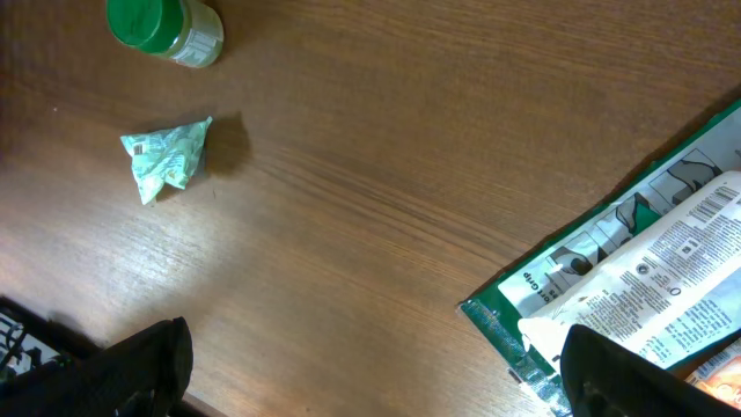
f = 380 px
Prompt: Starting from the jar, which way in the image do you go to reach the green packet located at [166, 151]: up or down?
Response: Down.

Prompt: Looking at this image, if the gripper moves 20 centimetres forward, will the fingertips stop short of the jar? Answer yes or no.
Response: Yes.

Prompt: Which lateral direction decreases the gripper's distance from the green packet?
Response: Left.

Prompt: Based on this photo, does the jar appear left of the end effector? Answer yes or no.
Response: Yes.

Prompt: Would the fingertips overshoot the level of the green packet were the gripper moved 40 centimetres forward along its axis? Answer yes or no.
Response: Yes.

